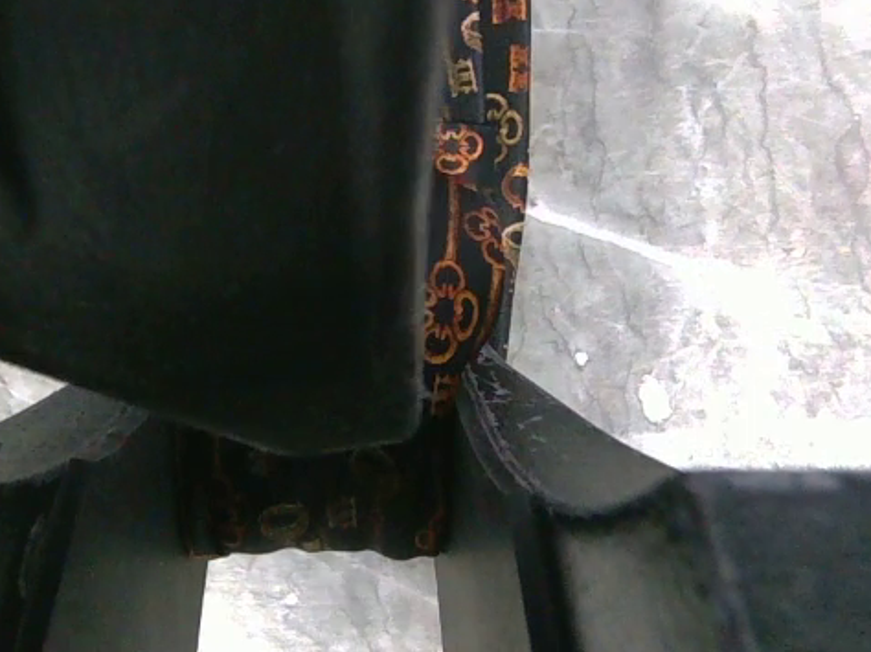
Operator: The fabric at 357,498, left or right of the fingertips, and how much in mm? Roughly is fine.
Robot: 6 millimeters right.
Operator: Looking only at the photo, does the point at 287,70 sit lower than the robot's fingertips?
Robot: No.
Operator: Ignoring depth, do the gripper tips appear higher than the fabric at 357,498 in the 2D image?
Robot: Yes.
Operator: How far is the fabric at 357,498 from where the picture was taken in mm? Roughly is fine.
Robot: 113 millimeters.
